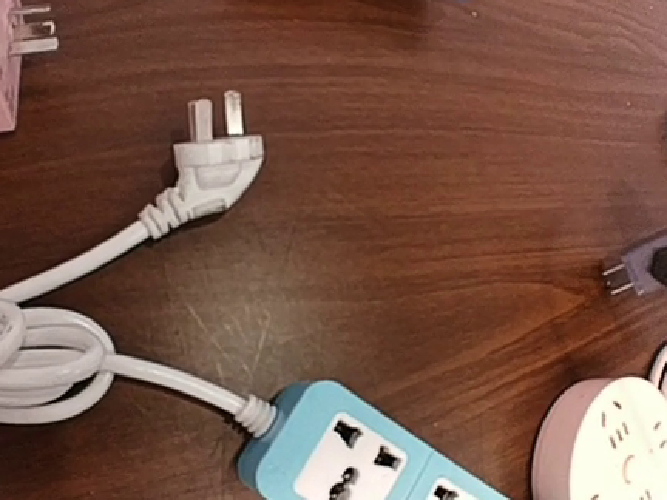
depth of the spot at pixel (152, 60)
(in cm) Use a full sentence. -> The range from the camera to the spot at pixel (152, 60) is 22.2 cm.
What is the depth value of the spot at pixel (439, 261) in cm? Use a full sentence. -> From the viewpoint of this photo, the spot at pixel (439, 261) is 24.6 cm away.
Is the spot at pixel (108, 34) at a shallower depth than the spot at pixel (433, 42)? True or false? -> True.
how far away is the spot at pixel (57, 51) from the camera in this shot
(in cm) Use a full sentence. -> The photo places the spot at pixel (57, 51) at a depth of 20.7 cm.
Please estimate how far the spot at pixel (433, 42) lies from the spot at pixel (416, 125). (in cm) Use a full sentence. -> From the spot at pixel (433, 42) to the spot at pixel (416, 125) it is 6.4 cm.
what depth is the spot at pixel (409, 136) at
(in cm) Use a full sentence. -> In this image, the depth of the spot at pixel (409, 136) is roughly 26.1 cm.
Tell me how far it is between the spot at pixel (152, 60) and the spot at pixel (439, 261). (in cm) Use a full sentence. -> The Euclidean distance from the spot at pixel (152, 60) to the spot at pixel (439, 261) measures 16.5 cm.
